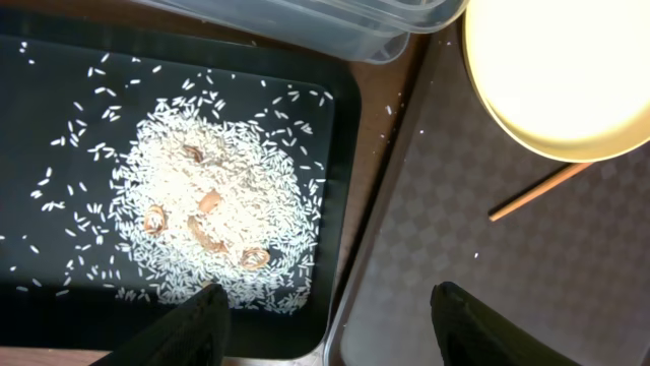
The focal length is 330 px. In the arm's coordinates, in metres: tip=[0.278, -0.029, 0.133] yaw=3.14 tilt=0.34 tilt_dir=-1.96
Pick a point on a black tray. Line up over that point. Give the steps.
Black tray: pixel (79, 320)
Spot straight below the gripper: (300, 203)
Gap right in the picture ≈ -0.149 m
Gap up in the picture ≈ -0.077 m
Picture right, in the arm's axes = (cos(yaw), sin(yaw)) = (cos(3.14), sin(3.14)) = (-1.000, 0.002)
Picture up, in the arm's axes = (-sin(yaw), cos(yaw)) = (-0.002, -1.000)
Move = gap right * picture right + gap up * picture up = -0.149 * (-1.000, 0.002) + (-0.077) * (-0.002, -1.000) = (0.149, 0.077) m
Target = tip + move = (0.278, -0.029) + (0.149, 0.077) = (0.427, 0.048) m
Distance to move = sqrt(0.149^2 + 0.077^2) = 0.168 m
Lined up before the move (within 0.02 m)? 0.168 >= 0.02, so no
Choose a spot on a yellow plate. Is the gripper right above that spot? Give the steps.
Yellow plate: pixel (559, 57)
Spot straight below the gripper: (300, 203)
Gap right in the picture ≈ 0.186 m
Gap up in the picture ≈ 0.104 m
Picture right, in the arm's axes = (cos(yaw), sin(yaw)) = (cos(3.14), sin(3.14)) = (-1.000, 0.002)
Picture up, in the arm's axes = (-sin(yaw), cos(yaw)) = (-0.002, -1.000)
Move = gap right * picture right + gap up * picture up = 0.186 * (-1.000, 0.002) + 0.104 * (-0.002, -1.000) = (-0.186, -0.104) m
Target = tip + move = (0.278, -0.029) + (-0.186, -0.104) = (0.092, -0.133) m
Distance to move = sqrt((-0.186)^2 + (-0.104)^2) = 0.213 m
Lined up (within 0.02 m)? 0.213 >= 0.02, so no
